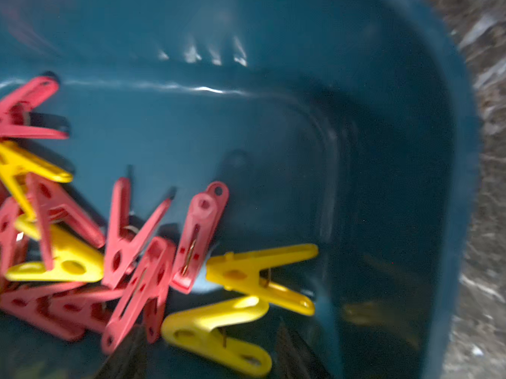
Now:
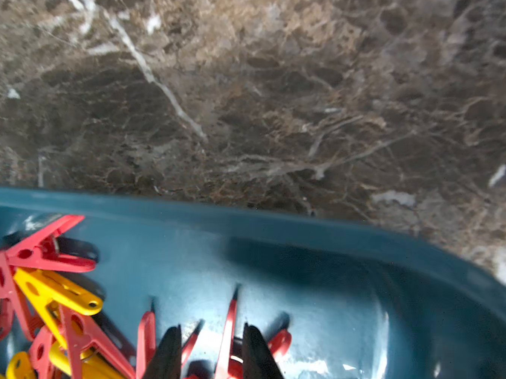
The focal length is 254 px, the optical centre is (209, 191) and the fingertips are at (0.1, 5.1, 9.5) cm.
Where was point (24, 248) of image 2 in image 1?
out of view
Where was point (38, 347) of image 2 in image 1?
[2, 219]
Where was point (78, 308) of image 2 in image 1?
[47, 174]
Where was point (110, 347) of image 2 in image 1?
[79, 213]
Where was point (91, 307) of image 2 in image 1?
[61, 175]
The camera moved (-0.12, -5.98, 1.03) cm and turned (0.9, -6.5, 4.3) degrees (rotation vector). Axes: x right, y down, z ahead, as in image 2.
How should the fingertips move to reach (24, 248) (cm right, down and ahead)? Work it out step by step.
Match in image 1: out of view, so can't triangulate
Estimated depth ~ 14.7 cm
Right of the camera ~ -10.7 cm
Down from the camera ~ 3.1 cm
Offset = (right, down, depth) - fingertips = (-10.7, 3.1, 14.7) - (0.1, 5.1, 9.5) = (-10.8, -2.0, 5.2) cm
Between the fingers? no
